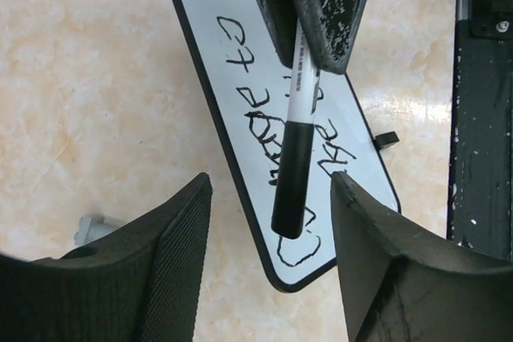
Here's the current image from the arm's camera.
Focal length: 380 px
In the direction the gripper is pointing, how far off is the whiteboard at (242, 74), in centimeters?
14.8
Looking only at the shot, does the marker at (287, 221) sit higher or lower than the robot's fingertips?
lower
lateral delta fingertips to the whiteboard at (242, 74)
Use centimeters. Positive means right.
-2.3
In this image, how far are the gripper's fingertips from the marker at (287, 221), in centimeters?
1.8
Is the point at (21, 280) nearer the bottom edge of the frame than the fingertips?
yes
